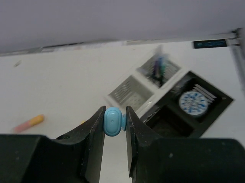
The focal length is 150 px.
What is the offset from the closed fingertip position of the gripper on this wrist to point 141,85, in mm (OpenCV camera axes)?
(51, -37, 214)

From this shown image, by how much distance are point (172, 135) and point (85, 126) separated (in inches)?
13.96

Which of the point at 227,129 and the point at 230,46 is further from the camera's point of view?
the point at 230,46

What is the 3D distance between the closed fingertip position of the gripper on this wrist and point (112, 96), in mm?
220

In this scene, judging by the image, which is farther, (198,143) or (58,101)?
(58,101)

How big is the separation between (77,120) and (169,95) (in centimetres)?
30.4

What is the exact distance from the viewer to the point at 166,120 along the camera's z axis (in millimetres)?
395

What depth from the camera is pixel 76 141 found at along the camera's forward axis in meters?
0.07

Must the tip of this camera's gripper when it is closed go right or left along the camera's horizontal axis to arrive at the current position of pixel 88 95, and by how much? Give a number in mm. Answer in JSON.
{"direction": "left", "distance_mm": 109}

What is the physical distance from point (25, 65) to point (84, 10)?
1.153 feet

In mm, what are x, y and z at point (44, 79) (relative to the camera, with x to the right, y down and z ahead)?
(-303, -57, 582)

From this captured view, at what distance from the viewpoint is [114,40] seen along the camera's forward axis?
622mm

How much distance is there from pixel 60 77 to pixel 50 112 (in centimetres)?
14.3

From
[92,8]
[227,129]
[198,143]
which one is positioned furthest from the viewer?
[92,8]

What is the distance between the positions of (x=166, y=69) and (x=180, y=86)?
0.07m

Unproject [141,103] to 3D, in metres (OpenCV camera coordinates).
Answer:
(0.056, 0.029, 0.439)

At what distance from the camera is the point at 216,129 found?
40.0cm

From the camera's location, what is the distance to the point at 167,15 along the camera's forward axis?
1.631 ft

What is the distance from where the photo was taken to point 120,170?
1.317ft

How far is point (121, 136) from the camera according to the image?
0.44 metres

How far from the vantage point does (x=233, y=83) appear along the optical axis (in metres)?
0.44

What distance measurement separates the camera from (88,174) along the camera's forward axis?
0.250ft

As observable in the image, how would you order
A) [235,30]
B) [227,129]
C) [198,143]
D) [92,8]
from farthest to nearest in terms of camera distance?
1. [235,30]
2. [92,8]
3. [227,129]
4. [198,143]

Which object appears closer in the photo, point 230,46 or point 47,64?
point 230,46

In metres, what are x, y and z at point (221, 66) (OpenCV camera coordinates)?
(0.316, -0.087, 0.472)

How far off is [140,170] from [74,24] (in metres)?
0.61

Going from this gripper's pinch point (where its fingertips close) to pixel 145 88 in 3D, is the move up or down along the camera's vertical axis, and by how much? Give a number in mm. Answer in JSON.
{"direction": "up", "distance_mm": 29}
